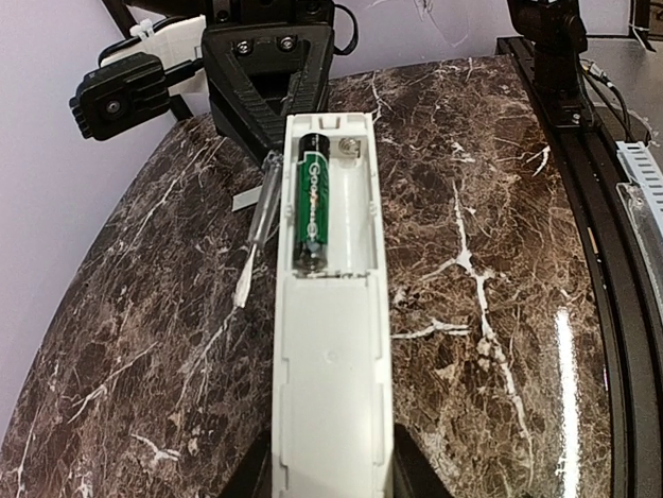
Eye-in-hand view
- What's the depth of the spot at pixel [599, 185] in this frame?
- Roughly 30.2 centimetres
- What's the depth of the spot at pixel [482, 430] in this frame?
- Roughly 21.6 centimetres
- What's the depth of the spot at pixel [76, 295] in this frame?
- Roughly 47.2 centimetres
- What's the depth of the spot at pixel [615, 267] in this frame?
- Roughly 24.5 centimetres
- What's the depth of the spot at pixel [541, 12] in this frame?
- Roughly 29.5 centimetres
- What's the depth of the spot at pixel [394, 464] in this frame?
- Roughly 7.4 centimetres
